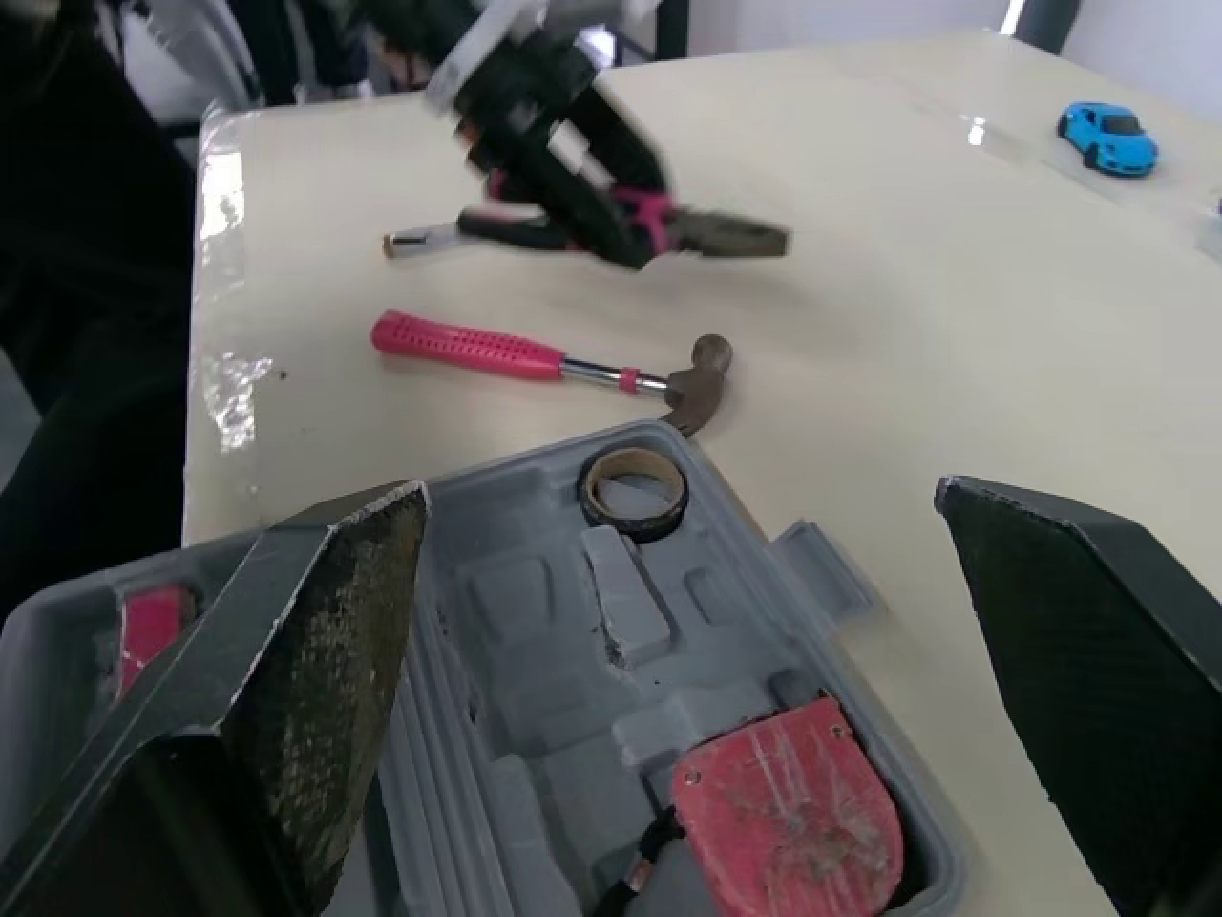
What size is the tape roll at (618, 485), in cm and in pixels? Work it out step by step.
Real span ~ 4.3 cm
Opposite edges: (583, 471), (684, 513)
Apparent span = sqrt((684 - 583)**2 + (513 - 471)**2) = 109 px
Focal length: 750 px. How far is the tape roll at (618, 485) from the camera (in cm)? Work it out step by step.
Depth = focal length * real span / apparent span = 750 * 4.3 / 109 = 29.6 cm
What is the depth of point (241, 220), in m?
0.498
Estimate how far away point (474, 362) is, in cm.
36.7
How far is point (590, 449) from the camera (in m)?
0.307
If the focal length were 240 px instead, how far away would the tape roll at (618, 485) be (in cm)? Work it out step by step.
Depth = focal length * real span / apparent span = 240 * 4.3 / 109 = 9.5 cm
